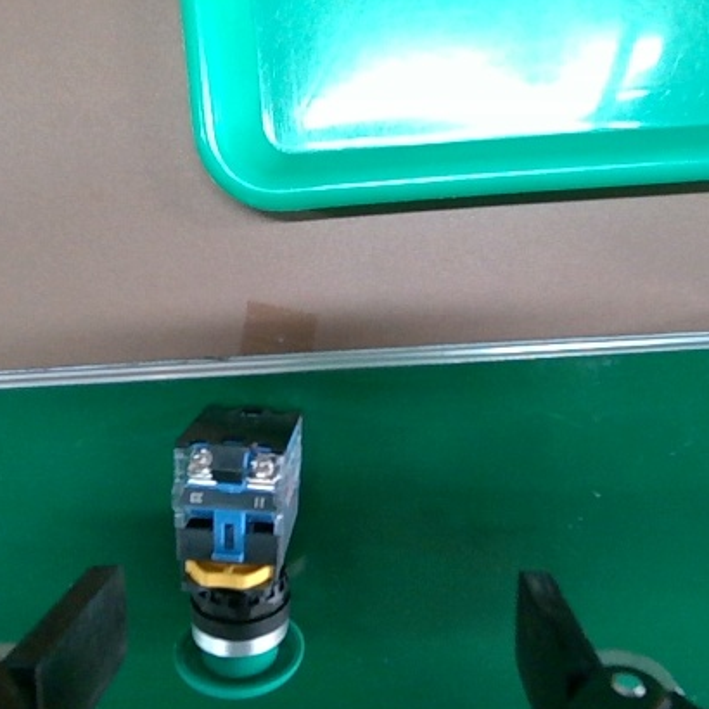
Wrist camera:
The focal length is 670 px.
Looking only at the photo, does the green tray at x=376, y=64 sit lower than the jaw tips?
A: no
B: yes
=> A
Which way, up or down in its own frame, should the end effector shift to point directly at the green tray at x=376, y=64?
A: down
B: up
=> B
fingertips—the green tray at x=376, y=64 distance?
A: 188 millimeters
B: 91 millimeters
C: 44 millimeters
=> A
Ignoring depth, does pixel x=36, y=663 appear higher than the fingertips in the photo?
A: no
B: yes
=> A
